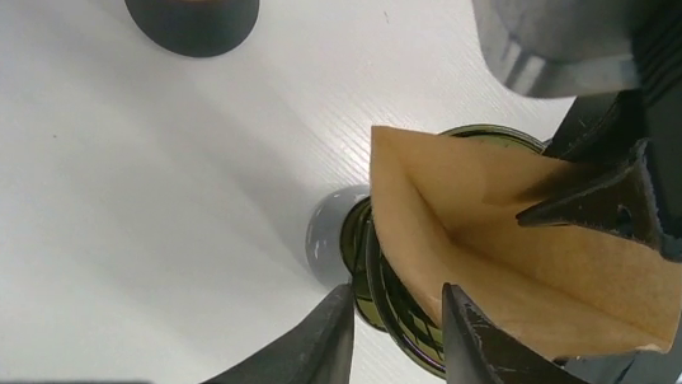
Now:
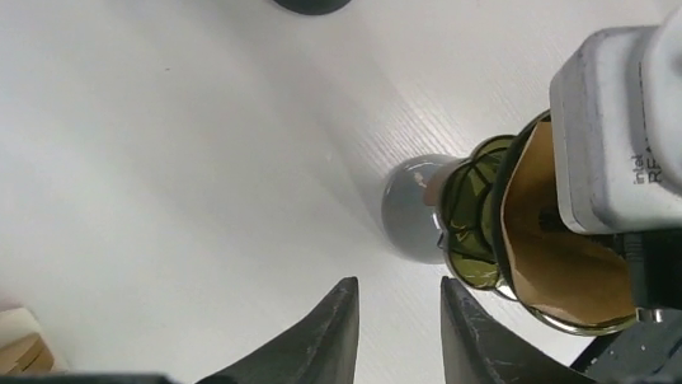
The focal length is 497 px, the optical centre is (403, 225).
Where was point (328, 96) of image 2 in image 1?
[237, 139]
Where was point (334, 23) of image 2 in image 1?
[235, 61]
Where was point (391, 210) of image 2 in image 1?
[320, 249]
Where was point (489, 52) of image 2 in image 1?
[405, 70]
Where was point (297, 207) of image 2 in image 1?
[219, 260]
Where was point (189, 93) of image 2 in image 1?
[86, 157]
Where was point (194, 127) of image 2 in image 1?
[96, 193]
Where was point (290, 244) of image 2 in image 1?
[215, 300]
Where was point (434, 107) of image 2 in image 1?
[353, 135]
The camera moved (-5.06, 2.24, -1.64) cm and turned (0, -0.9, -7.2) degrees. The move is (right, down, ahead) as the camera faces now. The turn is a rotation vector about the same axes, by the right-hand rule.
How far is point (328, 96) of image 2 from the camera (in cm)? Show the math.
Same point in image 1: (237, 139)
Lens distortion: small
Without the rotation = (237, 139) rotated by (0, 0.9, 7.2) degrees = (258, 120)
Parallax in x = 258 - 328 = -70 px
Pixels from centre = 258 - 403 = -145 px
Depth = (focal length * move right - pixels from centre * move ahead) / parallax = (497 * (-5.06) - (-145) * (-1.64)) / (-70) = (-2514.82 - 237.8) / (-70) = -2752.62 / (-70) = 39.3 cm
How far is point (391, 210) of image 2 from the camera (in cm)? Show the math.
Same point in image 1: (320, 249)
Lens distortion: small
Without the rotation = (320, 249) rotated by (0, 0.9, 7.2) degrees = (326, 239)
Parallax in x = 326 - 391 = -65 px
Pixels from centre = 326 - 403 = -77 px
Depth = (focal length * move right - pixels from centre * move ahead) / parallax = (497 * (-5.06) - (-77) * (-1.64)) / (-65) = (-2514.82 - 126.28) / (-65) = -2641.1 / (-65) = 40.6 cm
